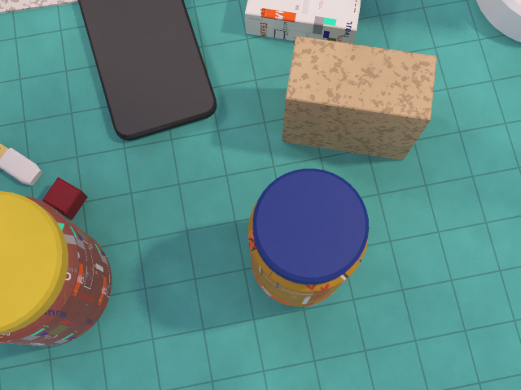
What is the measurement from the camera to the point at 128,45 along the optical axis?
1.491ft

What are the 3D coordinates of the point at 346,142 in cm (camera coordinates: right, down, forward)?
(5.7, -3.5, 42.7)

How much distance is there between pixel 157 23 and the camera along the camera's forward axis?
459 mm

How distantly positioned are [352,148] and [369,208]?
0.04 m

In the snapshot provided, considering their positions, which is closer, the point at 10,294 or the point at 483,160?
the point at 10,294

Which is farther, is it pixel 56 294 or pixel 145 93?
pixel 145 93

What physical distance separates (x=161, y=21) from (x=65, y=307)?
221 millimetres

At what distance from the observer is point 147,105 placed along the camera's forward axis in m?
0.44

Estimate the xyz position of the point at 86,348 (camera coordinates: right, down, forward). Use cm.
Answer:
(-11.1, 9.8, 41.2)

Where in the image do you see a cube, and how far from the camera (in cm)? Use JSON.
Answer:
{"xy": [65, 198], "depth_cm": 41.8}

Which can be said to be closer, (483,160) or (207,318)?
(207,318)

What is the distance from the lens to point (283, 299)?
38.7 centimetres

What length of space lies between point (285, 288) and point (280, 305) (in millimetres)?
88

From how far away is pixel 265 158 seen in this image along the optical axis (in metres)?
0.44

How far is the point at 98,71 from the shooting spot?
45.1 centimetres

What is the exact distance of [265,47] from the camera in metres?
0.47

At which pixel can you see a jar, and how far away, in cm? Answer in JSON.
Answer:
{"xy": [307, 236], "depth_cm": 31.4}

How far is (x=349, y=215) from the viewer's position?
316 millimetres

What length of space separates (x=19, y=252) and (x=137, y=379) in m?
0.13
